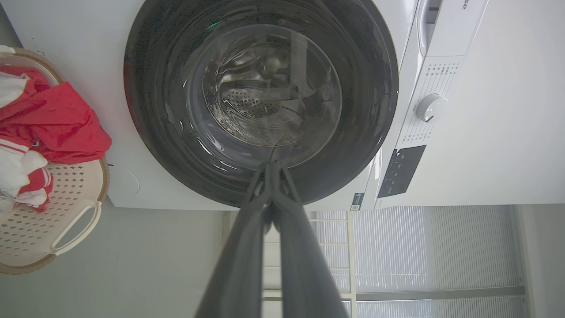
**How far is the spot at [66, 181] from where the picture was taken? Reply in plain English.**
I'd estimate 42.5cm.

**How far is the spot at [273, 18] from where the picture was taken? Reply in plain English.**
I'd estimate 34.2cm.

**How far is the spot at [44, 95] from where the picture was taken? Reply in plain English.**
I'd estimate 32.2cm.

